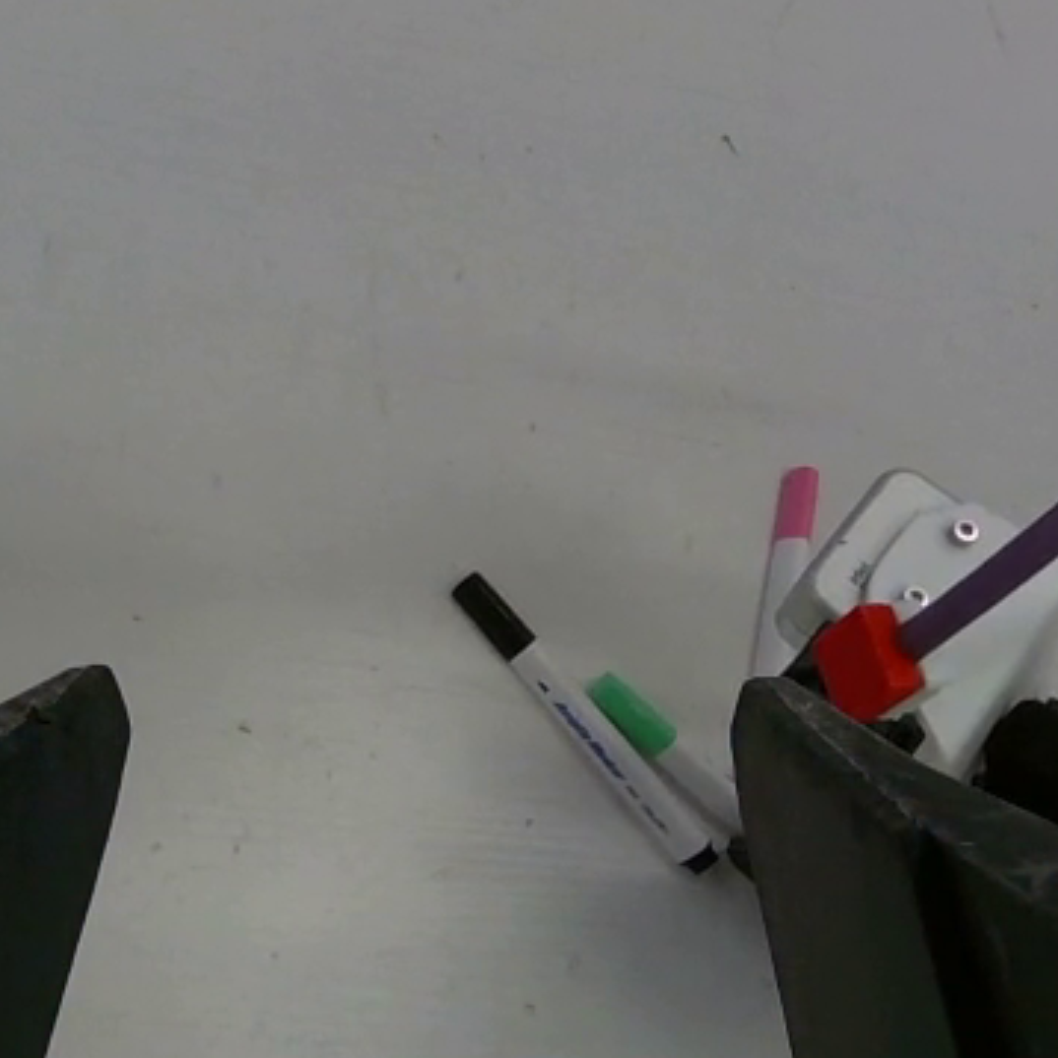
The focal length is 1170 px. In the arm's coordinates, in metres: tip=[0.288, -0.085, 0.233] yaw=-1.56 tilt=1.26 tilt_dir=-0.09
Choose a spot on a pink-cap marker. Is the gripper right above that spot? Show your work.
Pink-cap marker: pixel (793, 530)
Spot straight below the gripper: (235, 872)
Offset right in the picture ≈ 0.189 m
Offset up in the picture ≈ 0.126 m
Picture right, in the arm's axes = (cos(yaw), sin(yaw)) = (cos(-1.56), sin(-1.56)) = (0.011, -1.000)
Picture up, in the arm's axes = (-sin(yaw), cos(yaw)) = (1.000, 0.011)
Move = offset right × picture right + offset up × picture up = 0.189 × (0.011, -1.000) + 0.126 × (1.000, 0.011) = (0.128, -0.188) m
New position = tip + move = (0.288, -0.085) + (0.128, -0.188) = (0.416, -0.273) m
Length of the move = √(0.128² + (-0.188)²) = 0.227 m
Lined up (within 0.02 m)? 0.227 ≥ 0.02, so no
